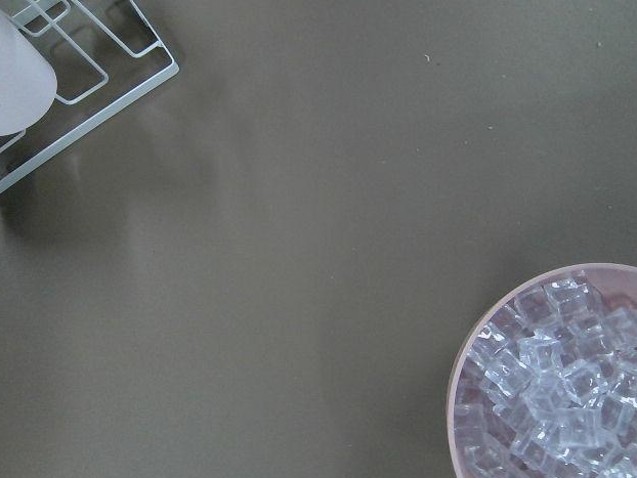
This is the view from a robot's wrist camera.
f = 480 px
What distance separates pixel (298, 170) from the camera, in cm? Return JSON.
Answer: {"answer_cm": 41.6}
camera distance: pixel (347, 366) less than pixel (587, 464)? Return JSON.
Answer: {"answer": false}
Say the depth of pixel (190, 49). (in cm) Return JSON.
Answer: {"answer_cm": 43.6}
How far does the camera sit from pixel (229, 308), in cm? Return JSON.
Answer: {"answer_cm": 40.1}
